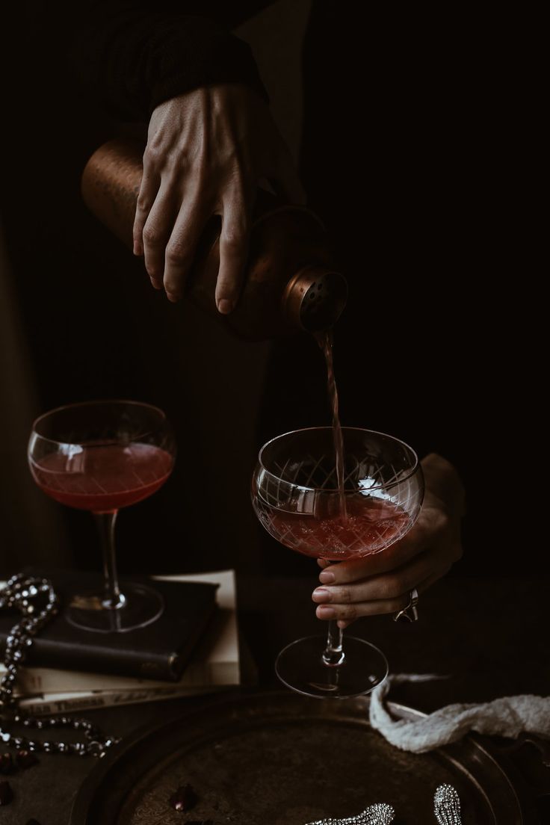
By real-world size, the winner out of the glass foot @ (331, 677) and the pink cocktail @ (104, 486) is the pink cocktail.
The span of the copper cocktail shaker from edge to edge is 2.8 in.
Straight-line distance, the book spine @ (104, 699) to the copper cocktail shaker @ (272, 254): 11.4 in.
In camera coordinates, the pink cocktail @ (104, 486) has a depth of 32.3 in.
